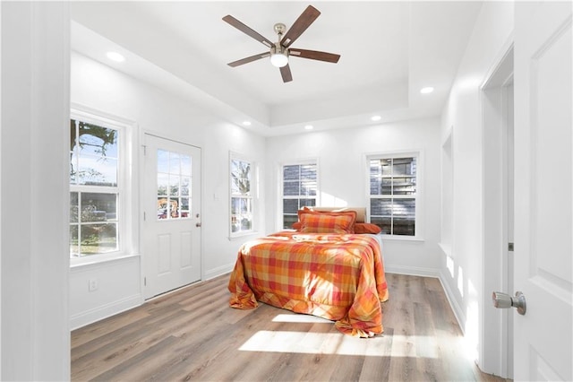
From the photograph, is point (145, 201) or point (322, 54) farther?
point (145, 201)

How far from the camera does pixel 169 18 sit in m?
2.68

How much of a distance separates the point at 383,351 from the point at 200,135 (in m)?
3.47

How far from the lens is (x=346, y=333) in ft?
7.97

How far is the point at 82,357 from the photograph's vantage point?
6.81ft

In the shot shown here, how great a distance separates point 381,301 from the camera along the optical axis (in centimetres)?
316

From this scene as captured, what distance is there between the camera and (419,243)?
14.5 ft

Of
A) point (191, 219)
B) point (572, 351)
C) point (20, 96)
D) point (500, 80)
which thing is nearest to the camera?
point (20, 96)

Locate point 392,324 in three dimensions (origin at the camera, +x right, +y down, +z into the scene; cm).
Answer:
(100, 126, 260)

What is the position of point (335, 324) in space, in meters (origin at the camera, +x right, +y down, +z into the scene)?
(0.46, 1.26, 2.60)

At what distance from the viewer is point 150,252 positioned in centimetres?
329

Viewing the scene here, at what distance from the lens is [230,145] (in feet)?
15.4

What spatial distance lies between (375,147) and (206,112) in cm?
286

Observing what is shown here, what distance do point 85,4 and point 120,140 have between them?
1.27 meters

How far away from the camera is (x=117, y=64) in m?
2.79

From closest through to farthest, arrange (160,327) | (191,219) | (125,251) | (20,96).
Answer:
(20,96)
(160,327)
(125,251)
(191,219)

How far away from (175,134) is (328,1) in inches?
93.8

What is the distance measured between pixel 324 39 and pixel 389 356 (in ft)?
10.1

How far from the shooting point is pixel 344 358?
6.72 ft

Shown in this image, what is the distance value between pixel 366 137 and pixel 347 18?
2454 millimetres

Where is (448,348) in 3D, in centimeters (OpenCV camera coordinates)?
(128, 125, 218)

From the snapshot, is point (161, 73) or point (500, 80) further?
point (161, 73)
